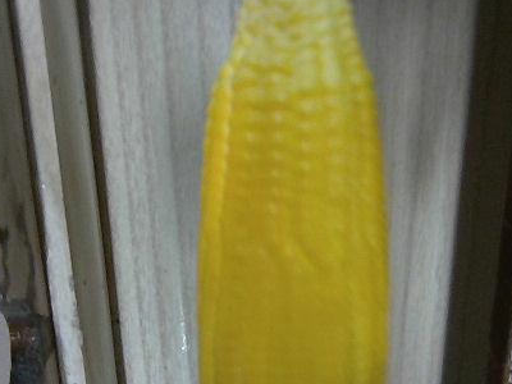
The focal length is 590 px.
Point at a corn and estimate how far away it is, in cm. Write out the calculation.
Pixel: (293, 277)
Endpoints: (201, 206), (385, 206)
Size in pixels = 385 - 201 = 184 px
Actual size ~ 4.8 cm
Depth = focal length * actual size / size in pixels = 590 * 4.8 / 184 = 15.4 cm
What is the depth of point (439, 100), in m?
0.181
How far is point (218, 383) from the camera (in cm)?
15.3
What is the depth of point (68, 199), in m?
0.183
